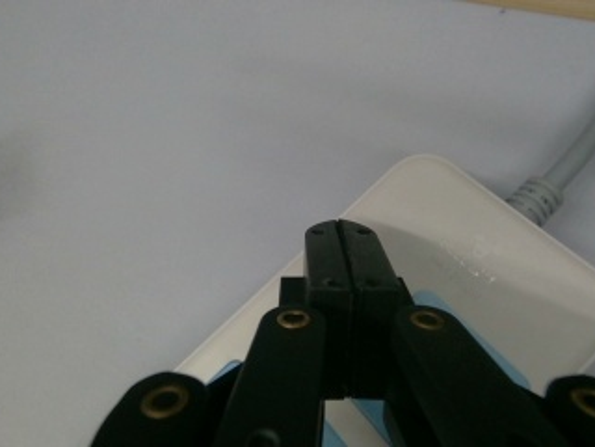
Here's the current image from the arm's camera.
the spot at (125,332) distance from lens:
152 mm
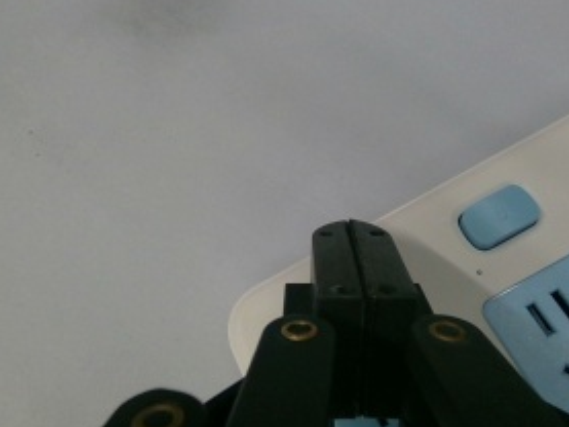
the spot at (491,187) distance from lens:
111 mm
